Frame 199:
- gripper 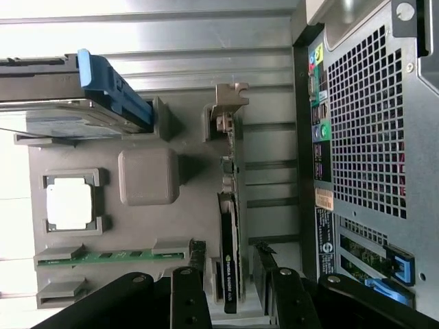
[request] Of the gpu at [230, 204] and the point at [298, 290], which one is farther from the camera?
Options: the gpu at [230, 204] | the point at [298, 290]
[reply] the gpu at [230, 204]
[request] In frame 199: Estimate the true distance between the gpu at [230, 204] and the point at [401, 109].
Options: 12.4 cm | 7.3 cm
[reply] 12.4 cm
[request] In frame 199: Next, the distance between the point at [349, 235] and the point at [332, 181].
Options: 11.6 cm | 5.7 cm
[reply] 5.7 cm
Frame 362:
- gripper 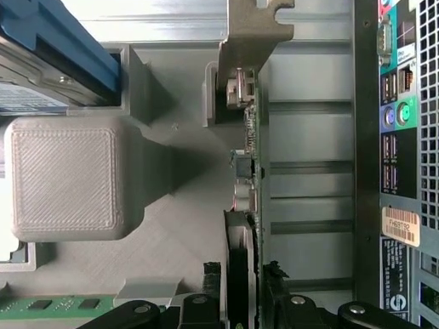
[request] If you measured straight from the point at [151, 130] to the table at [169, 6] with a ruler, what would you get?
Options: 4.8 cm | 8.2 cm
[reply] 8.2 cm
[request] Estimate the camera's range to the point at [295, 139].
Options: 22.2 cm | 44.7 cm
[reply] 22.2 cm
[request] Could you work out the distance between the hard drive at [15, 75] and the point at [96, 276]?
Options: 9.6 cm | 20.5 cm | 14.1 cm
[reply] 14.1 cm
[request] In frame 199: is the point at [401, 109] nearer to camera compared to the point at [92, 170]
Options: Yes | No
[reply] Yes
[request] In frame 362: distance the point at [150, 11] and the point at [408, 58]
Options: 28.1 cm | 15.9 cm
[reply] 15.9 cm
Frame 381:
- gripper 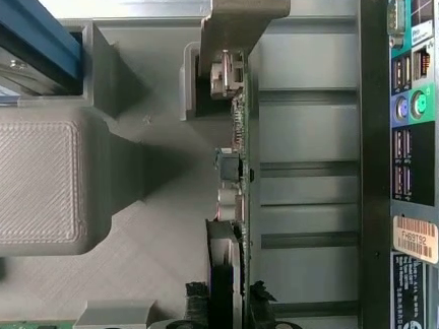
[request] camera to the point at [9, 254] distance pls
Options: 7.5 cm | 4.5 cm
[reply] 7.5 cm
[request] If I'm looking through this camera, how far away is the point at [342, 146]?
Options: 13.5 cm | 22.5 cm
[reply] 22.5 cm
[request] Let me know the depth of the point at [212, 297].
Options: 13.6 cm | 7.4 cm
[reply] 13.6 cm
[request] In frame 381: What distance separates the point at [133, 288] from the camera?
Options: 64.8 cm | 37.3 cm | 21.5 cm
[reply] 21.5 cm
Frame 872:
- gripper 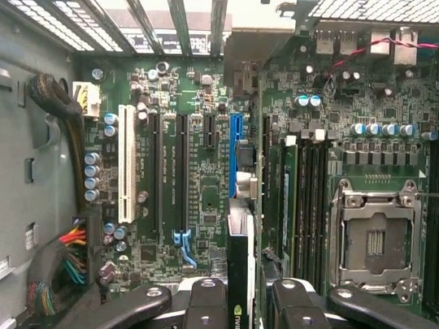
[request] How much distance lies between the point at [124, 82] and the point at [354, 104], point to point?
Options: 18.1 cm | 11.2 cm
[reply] 18.1 cm
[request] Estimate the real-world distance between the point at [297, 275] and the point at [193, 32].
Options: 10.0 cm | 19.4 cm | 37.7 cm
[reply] 19.4 cm
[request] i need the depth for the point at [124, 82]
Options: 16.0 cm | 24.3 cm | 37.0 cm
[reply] 24.3 cm
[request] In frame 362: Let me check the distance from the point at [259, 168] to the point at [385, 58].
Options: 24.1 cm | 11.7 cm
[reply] 11.7 cm
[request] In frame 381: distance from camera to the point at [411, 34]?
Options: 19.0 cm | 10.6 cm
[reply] 19.0 cm
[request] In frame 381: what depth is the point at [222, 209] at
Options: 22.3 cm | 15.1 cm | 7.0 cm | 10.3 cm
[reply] 15.1 cm
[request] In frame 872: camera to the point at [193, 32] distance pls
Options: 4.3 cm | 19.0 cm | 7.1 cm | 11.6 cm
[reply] 19.0 cm
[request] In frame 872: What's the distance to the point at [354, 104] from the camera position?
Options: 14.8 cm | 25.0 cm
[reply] 25.0 cm
